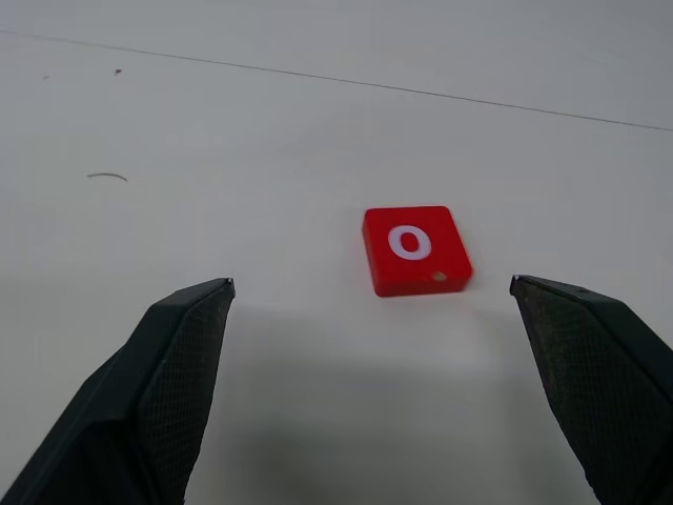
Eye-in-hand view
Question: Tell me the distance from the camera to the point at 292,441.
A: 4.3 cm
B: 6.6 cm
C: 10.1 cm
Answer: C: 10.1 cm

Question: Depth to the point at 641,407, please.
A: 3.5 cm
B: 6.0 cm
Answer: B: 6.0 cm

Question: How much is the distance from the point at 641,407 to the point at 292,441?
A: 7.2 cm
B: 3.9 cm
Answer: A: 7.2 cm

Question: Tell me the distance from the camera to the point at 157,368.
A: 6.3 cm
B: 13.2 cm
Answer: A: 6.3 cm

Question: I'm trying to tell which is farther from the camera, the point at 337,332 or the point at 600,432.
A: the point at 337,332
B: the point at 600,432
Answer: A: the point at 337,332

